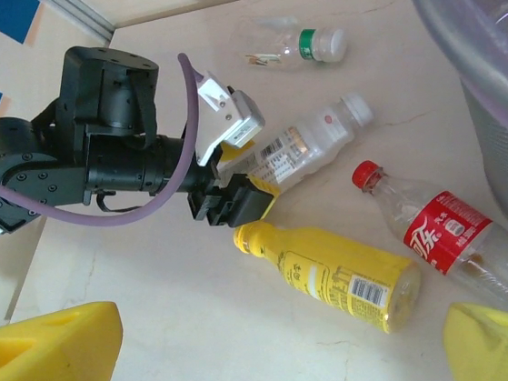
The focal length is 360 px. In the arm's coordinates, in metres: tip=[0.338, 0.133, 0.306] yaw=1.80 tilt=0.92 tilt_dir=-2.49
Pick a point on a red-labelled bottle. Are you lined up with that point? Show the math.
Red-labelled bottle: at (449, 234)
Spot straight below the gripper: (427, 320)
Gap right in the image: about 0.032 m
Gap up in the image: about 0.066 m
Image right, in the arm's axes = (cos(yaw), sin(yaw)) = (cos(1.80), sin(1.80)) = (-0.227, 0.974)
Image up, in the arm's axes = (-sin(yaw), cos(yaw)) = (-0.974, -0.227)
Move = gap right * image right + gap up * image up = 0.032 * (-0.227, 0.974) + 0.066 * (-0.974, -0.227) = (-0.072, 0.016) m
New position = tip + move = (0.338, 0.133) + (-0.072, 0.016) = (0.266, 0.149) m
Distance to move = sqrt((-0.072)^2 + 0.016^2) = 0.074 m
Lined up (within 0.02 m)? 0.074 >= 0.02, so no
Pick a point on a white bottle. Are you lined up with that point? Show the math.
White bottle: at (310, 143)
Spot straight below the gripper: (427, 320)
Gap right in the image: about -0.086 m
Gap up in the image: about 0.176 m
Image right, in the arm's axes = (cos(yaw), sin(yaw)) = (cos(1.80), sin(1.80)) = (-0.227, 0.974)
Image up, in the arm's axes = (-sin(yaw), cos(yaw)) = (-0.974, -0.227)
Move = gap right * image right + gap up * image up = -0.086 * (-0.227, 0.974) + 0.176 * (-0.974, -0.227) = (-0.152, -0.124) m
New position = tip + move = (0.338, 0.133) + (-0.152, -0.124) = (0.186, 0.009) m
Distance to move = sqrt((-0.152)^2 + (-0.124)^2) = 0.196 m
Lined up (within 0.02 m)? 0.196 >= 0.02, so no
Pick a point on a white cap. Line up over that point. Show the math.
White cap: at (354, 101)
Spot straight below the gripper: (427, 320)
Gap right in the image: about -0.043 m
Gap up in the image: about 0.232 m
Image right, in the arm's axes = (cos(yaw), sin(yaw)) = (cos(1.80), sin(1.80)) = (-0.227, 0.974)
Image up, in the arm's axes = (-sin(yaw), cos(yaw)) = (-0.974, -0.227)
Move = gap right * image right + gap up * image up = -0.043 * (-0.227, 0.974) + 0.232 * (-0.974, -0.227) = (-0.216, -0.095) m
New position = tip + move = (0.338, 0.133) + (-0.216, -0.095) = (0.122, 0.038) m
Distance to move = sqrt((-0.216)^2 + (-0.095)^2) = 0.236 m
Already lined up (within 0.02 m)? 0.236 >= 0.02, so no
